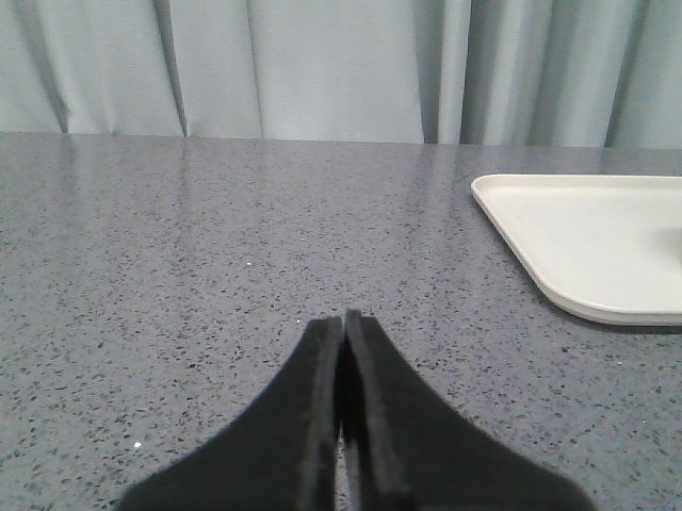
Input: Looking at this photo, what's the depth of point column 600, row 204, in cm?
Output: Approximately 43.4 cm.
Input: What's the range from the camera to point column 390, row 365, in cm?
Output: I'd say 9.4 cm.
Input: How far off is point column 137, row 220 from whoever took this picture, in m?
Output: 0.384 m or so.
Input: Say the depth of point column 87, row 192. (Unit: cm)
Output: It's roughly 43.5 cm from the lens.
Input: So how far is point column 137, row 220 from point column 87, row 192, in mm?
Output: Roughly 82 mm.
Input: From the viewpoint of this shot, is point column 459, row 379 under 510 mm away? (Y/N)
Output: Y
